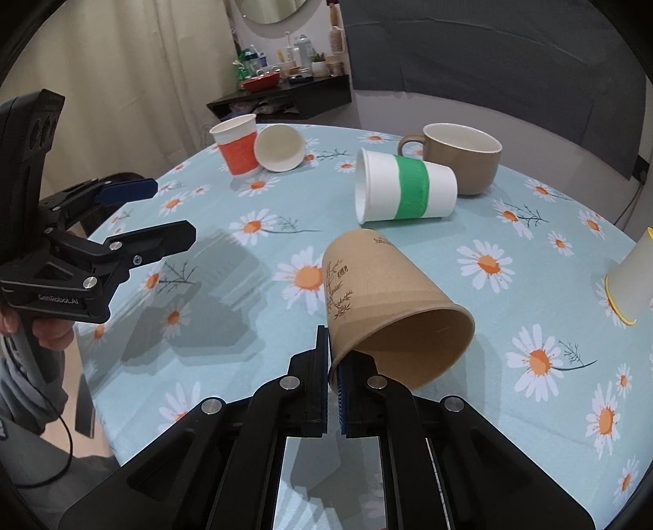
<question>So how far away from us is the surface at (505,420) in this picture?
(A) 11.0 centimeters
(B) 17.3 centimeters
(C) 27.1 centimeters</question>
<answer>A</answer>
<question>What distance is the surface at (306,371) from the camera at?
(A) 20.0 centimeters
(B) 8.4 centimeters
(C) 13.0 centimeters</question>
<answer>B</answer>
<question>the surface at (459,153) or the surface at (132,394) nearer to camera
(A) the surface at (132,394)
(B) the surface at (459,153)</question>
<answer>A</answer>
<question>How do the surface at (198,102) and the surface at (411,116) compare, which is closer to the camera?
(A) the surface at (411,116)
(B) the surface at (198,102)</question>
<answer>A</answer>
<question>From the camera, how far is the surface at (133,158)?
(A) 43.3 centimeters
(B) 85.4 centimeters</question>
<answer>B</answer>
<question>Determine the distance from the surface at (505,420) to the surface at (132,394).
(A) 73.0 centimeters
(B) 45.9 centimeters
(C) 28.9 centimeters</question>
<answer>C</answer>
